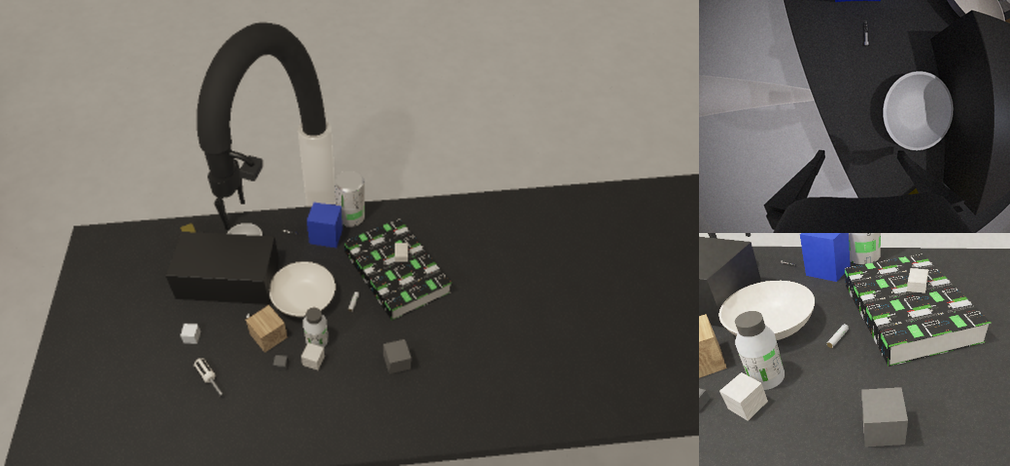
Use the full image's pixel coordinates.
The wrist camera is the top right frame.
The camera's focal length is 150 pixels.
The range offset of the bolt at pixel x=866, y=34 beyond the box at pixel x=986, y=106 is 6.0 cm.
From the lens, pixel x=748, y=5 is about 95.6 cm away.
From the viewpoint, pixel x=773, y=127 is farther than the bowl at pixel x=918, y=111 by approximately 96.9 cm.
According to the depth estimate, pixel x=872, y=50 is 15.2 cm from the camera.
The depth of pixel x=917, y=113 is 15.7 cm.
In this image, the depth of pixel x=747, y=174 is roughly 120.0 cm.
